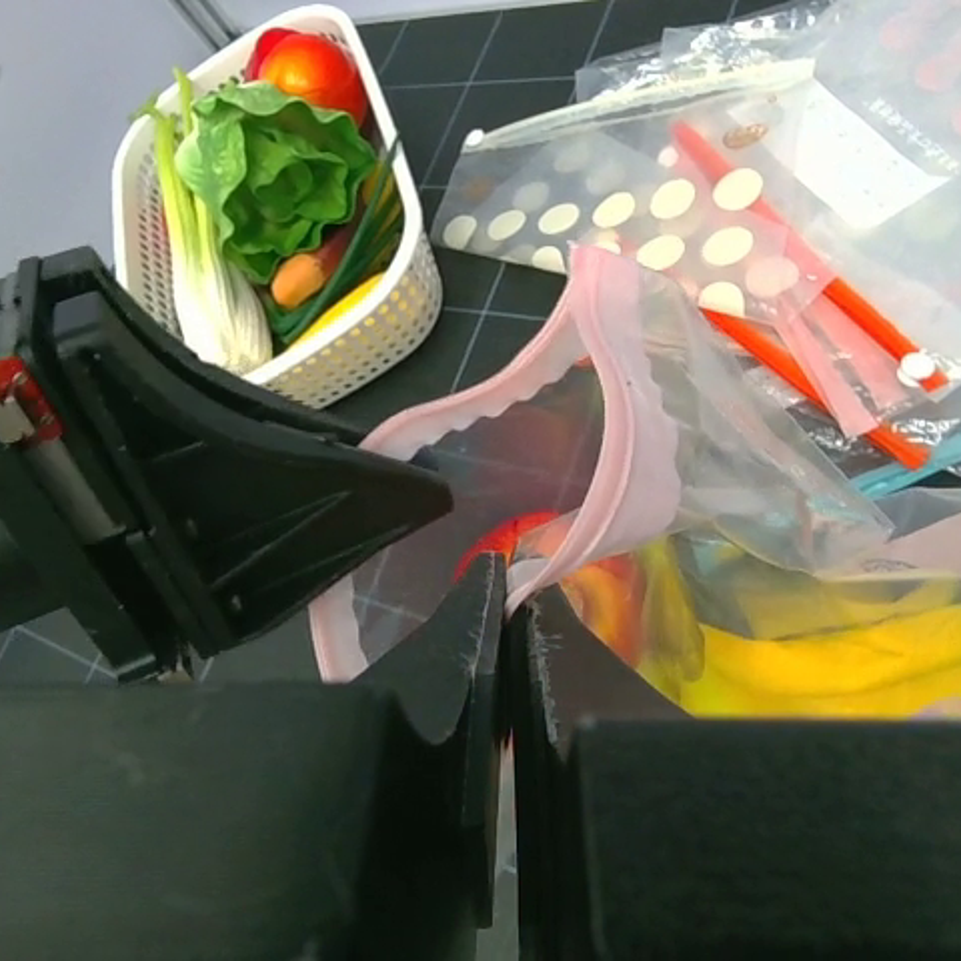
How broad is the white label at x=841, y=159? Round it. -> Around 6 cm, I'd say.
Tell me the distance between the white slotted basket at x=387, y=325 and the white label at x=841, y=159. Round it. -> About 30 cm apart.
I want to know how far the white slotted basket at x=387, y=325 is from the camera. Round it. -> That's 51 cm.
